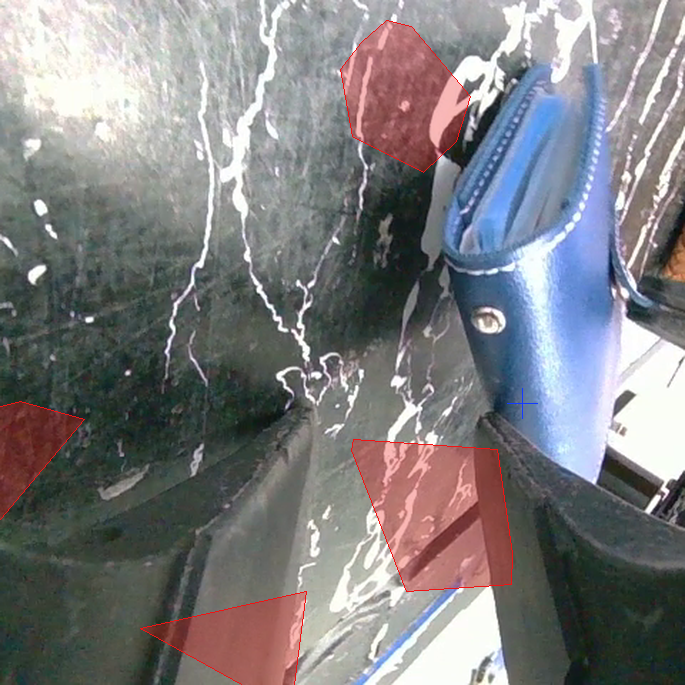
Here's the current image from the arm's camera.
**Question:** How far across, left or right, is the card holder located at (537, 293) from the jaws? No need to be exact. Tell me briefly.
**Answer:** Roughly 1 inch right.

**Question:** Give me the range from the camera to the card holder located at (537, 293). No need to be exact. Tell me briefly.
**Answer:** Maybe 5 inches.

